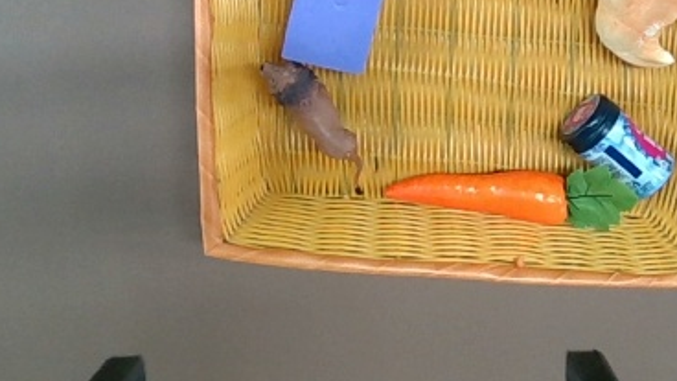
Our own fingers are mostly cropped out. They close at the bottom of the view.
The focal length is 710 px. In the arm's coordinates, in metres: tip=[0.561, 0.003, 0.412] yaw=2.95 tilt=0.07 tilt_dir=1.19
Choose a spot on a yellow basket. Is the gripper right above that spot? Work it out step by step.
Yellow basket: at (210, 54)
Spot straight below the gripper: (394, 85)
Error right in the image: about -0.126 m
Error up in the image: about 0.034 m
Image right, in the arm's axes = (cos(yaw), sin(yaw)) = (cos(2.95), sin(2.95)) = (-0.982, 0.190)
Image up, in the arm's axes = (-sin(yaw), cos(yaw)) = (-0.190, -0.982)
Move = error right * image right + error up * image up = -0.126 * (-0.982, 0.190) + 0.034 * (-0.190, -0.982) = (0.117, -0.057) m
New position = tip + move = (0.561, 0.003) + (0.117, -0.057) = (0.678, -0.054) m
Distance to move = sqrt(0.117^2 + (-0.057)^2) = 0.130 m
Lined up (within 0.02 m)? 0.130 >= 0.02, so no
